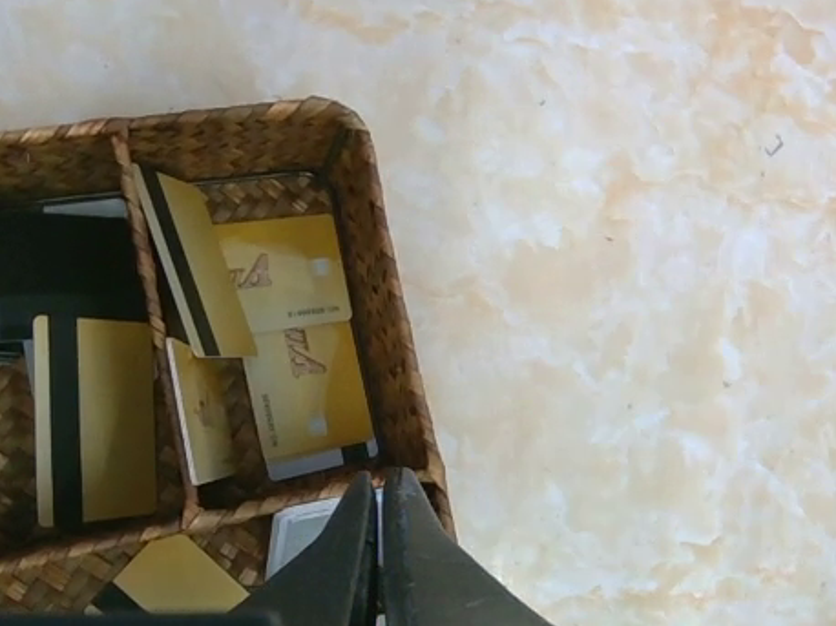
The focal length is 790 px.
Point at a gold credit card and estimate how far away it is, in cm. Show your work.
Location: (95, 417)
Opposite edges: (36, 422), (155, 418)
Span in pixels = √((155 - 36)² + (422 - 418)²) = 119 px
True span ≈ 5.1 cm
Distance = focal length · true span / span in pixels = 790 · 5.1 / 119 = 33.9 cm
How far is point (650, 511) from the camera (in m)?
0.424
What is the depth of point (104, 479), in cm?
33.7
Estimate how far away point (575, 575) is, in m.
0.409
